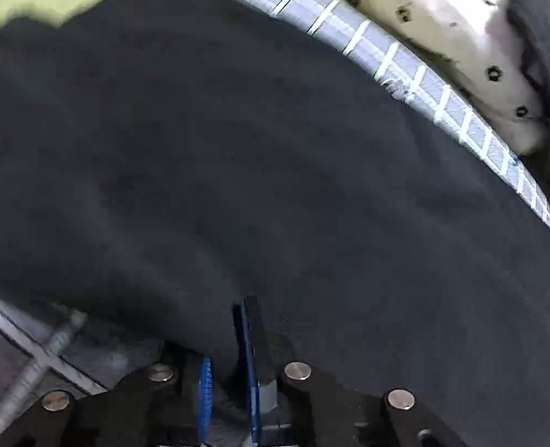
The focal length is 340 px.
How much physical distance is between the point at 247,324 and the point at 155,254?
0.136ft

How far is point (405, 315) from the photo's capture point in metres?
0.15

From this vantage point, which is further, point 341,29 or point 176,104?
point 341,29

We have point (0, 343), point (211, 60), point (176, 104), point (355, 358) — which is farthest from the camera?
point (211, 60)

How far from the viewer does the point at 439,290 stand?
173 mm

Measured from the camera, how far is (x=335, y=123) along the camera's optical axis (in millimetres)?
203

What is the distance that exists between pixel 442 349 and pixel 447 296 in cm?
3.2

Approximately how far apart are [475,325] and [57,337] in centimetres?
21.4

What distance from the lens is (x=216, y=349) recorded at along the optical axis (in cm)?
9.1

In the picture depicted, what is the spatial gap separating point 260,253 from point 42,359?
9.3 cm

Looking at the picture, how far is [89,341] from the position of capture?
0.320 ft

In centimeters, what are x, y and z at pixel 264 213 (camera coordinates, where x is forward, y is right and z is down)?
(14.7, -0.5, -0.4)

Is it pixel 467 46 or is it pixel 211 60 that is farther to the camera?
pixel 467 46

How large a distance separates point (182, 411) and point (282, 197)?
10.8 cm

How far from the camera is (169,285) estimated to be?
10.4cm

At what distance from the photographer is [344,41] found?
1.041 ft

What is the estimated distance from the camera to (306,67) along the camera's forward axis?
0.735ft

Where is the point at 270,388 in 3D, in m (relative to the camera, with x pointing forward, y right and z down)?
(0.073, 0.000, 0.039)

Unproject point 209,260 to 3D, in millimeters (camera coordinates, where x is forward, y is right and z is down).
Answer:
(125, -24, 14)

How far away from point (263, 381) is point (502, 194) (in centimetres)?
33.9

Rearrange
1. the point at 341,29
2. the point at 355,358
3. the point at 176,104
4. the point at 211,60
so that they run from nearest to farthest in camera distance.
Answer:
the point at 355,358
the point at 176,104
the point at 211,60
the point at 341,29

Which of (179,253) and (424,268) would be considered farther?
(424,268)

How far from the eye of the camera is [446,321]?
16.4 centimetres
